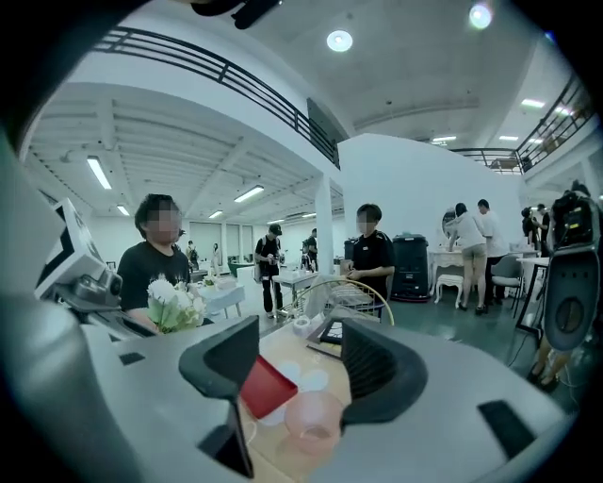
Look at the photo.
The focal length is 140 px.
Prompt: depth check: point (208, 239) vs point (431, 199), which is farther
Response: point (208, 239)

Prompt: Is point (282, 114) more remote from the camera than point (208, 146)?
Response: yes

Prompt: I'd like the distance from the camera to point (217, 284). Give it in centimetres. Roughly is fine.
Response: 160 centimeters

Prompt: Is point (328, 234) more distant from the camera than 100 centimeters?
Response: yes

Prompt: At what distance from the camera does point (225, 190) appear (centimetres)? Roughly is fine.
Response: 312 centimeters

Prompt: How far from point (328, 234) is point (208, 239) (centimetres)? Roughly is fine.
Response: 440 centimeters

